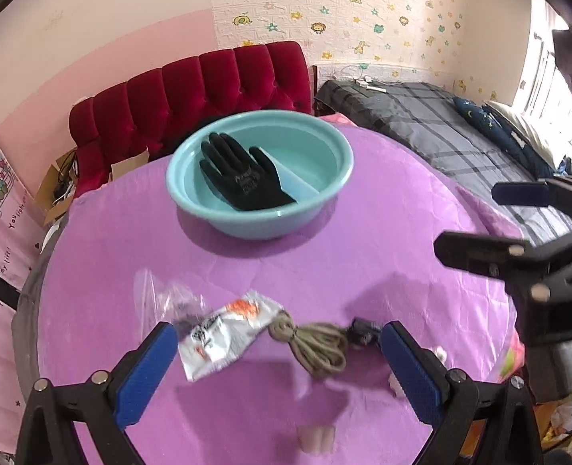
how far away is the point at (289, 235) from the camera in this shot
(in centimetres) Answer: 36.3 cm
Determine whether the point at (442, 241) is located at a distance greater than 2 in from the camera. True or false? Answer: true
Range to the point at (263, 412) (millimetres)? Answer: 219 mm
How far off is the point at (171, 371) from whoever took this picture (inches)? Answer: 9.6 in
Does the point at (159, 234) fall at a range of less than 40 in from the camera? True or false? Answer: true
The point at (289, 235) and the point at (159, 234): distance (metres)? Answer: 0.214 m
